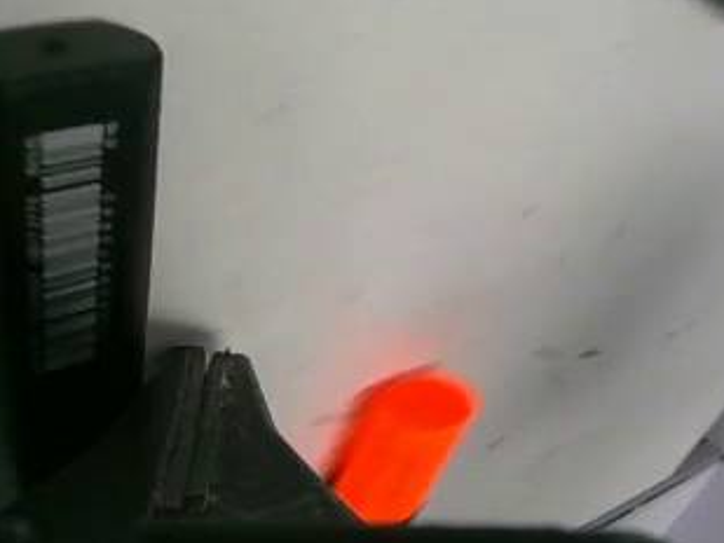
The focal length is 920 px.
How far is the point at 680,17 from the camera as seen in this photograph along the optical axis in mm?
186

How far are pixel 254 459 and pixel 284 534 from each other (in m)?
0.06

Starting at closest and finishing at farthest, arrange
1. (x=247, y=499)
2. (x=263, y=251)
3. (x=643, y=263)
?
(x=247, y=499) → (x=263, y=251) → (x=643, y=263)

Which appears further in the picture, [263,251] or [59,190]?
[263,251]

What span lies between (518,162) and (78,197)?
4.09 inches

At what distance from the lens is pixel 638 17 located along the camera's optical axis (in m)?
0.17

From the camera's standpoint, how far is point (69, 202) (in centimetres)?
9.4

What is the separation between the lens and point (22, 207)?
9.0cm

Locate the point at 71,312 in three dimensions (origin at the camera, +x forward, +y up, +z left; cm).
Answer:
(10.3, -0.5, 3.3)

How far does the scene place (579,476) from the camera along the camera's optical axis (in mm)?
369

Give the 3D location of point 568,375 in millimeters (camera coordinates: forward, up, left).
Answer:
(279, -30, -59)

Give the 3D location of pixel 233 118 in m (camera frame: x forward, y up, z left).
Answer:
(0.120, 0.020, 0.017)

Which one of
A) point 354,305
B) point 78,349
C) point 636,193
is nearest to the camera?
point 78,349

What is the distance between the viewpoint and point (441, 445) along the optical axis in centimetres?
20.0

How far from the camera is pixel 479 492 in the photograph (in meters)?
0.29

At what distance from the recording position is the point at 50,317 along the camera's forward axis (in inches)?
3.98

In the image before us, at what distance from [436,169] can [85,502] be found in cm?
9.6

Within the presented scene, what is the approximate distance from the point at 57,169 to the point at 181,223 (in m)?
0.04

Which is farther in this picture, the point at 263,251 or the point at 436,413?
the point at 436,413

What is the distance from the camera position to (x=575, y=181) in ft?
0.66

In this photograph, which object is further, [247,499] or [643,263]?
[643,263]

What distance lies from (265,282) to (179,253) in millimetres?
22

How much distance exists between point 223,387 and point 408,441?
0.08 metres
